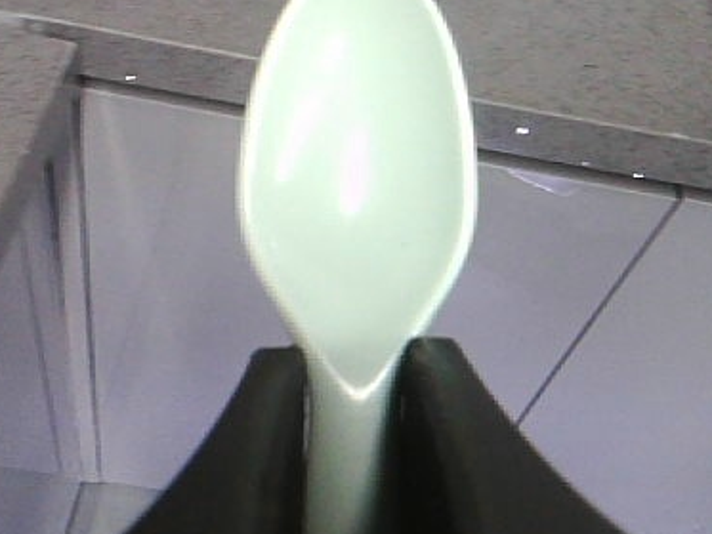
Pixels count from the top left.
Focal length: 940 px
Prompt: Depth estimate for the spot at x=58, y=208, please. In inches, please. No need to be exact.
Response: 27 inches.

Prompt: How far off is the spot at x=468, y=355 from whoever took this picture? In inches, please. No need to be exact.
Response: 32 inches.

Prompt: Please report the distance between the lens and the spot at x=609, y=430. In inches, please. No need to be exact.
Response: 35 inches.

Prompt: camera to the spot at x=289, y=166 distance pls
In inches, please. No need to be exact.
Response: 5 inches.

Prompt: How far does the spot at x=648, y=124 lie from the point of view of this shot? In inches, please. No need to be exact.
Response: 23 inches.

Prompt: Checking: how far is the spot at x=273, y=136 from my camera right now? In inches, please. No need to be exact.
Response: 5 inches.

